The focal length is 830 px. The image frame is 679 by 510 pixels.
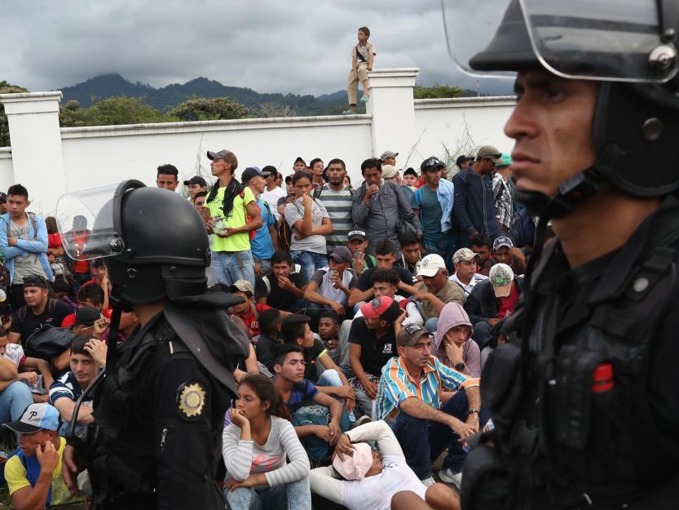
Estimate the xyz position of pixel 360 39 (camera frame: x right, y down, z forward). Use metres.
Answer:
(0.40, -4.06, 15.66)

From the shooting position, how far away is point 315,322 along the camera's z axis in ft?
29.7

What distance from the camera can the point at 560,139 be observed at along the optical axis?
64.7 inches

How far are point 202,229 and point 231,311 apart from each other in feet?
15.4

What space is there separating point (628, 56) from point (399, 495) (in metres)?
4.77

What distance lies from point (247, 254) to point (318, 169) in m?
3.54

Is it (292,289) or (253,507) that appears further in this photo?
(292,289)

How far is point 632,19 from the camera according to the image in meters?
1.60

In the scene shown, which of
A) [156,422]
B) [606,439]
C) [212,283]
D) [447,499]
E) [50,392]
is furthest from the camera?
[212,283]

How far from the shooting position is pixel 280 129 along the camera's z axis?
14.7 metres

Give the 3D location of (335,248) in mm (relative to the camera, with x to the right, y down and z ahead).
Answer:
(-47, -76, 9715)

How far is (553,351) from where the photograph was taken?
165cm

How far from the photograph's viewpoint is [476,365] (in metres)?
7.47

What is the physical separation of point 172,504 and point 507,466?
1445 millimetres

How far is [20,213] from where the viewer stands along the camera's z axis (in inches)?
383

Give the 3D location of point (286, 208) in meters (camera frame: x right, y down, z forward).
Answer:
(-0.64, -0.56, 10.05)

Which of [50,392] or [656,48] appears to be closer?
[656,48]

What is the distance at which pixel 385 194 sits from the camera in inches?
411

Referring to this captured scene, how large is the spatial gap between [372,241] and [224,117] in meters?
31.3

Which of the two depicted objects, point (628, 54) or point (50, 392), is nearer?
point (628, 54)

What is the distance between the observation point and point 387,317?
779 cm

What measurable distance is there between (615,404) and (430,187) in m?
9.67

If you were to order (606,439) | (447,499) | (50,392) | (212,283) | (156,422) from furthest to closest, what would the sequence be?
1. (212,283)
2. (50,392)
3. (447,499)
4. (156,422)
5. (606,439)
